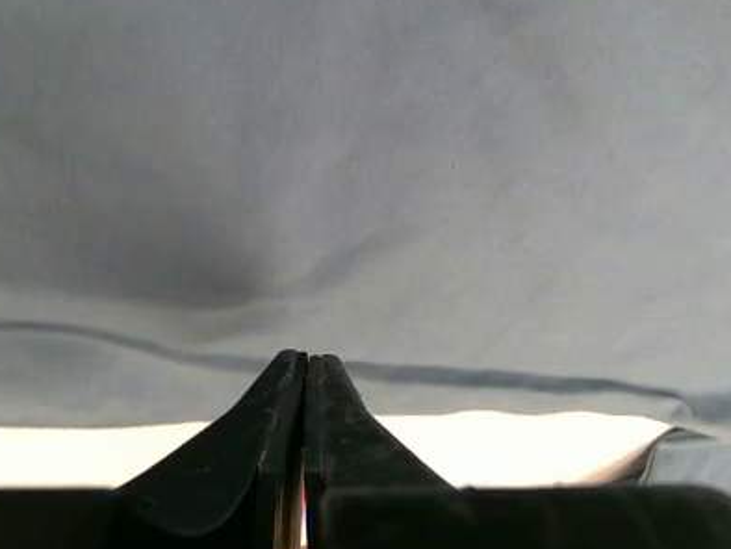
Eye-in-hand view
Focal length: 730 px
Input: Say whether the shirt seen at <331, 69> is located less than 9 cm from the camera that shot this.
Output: No
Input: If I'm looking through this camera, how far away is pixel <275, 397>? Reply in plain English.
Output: It's 11.0 cm away.
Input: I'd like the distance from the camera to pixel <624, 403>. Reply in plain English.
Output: That's 26.0 cm.
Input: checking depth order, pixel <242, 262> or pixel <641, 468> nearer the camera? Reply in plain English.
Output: pixel <242, 262>
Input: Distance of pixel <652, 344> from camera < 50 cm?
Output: Yes
